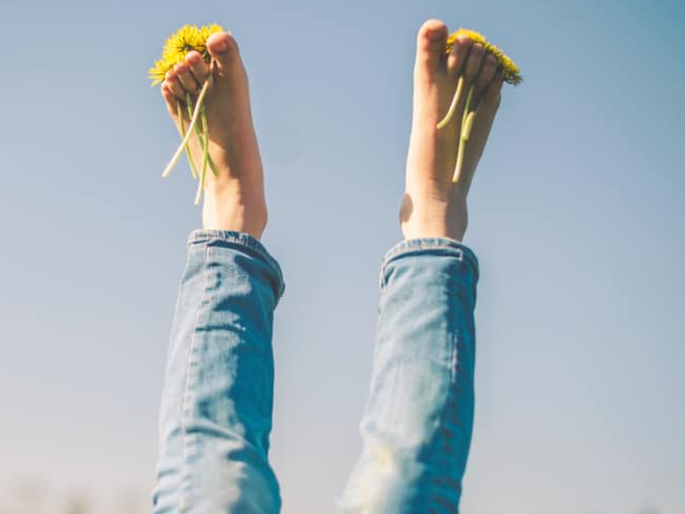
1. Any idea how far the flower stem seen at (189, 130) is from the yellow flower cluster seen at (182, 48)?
The vector from the flower stem seen at (189, 130) to the yellow flower cluster seen at (182, 48) has a length of 84 millimetres.
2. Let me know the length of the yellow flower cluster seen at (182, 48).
From one end to the other, the yellow flower cluster seen at (182, 48) is roughly 87 millimetres.
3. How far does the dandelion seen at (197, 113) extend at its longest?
At full length, the dandelion seen at (197, 113) measures close to 182 millimetres.
